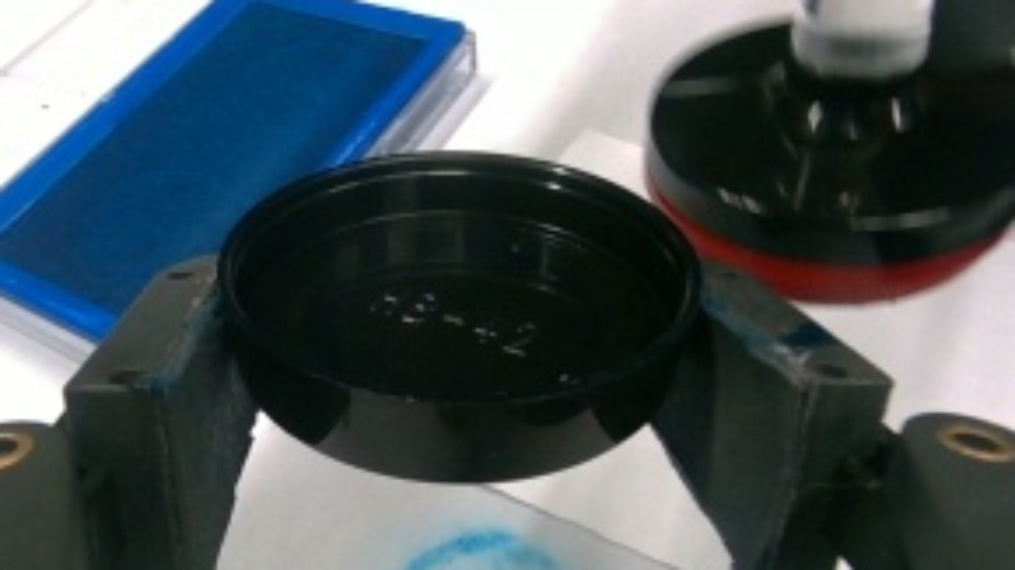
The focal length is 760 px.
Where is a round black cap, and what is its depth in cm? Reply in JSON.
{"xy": [460, 298], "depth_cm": 9.3}
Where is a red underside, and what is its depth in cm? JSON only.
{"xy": [820, 278], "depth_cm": 10.3}
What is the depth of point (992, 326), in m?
0.161
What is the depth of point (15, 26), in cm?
28.3
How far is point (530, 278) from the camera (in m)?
0.095
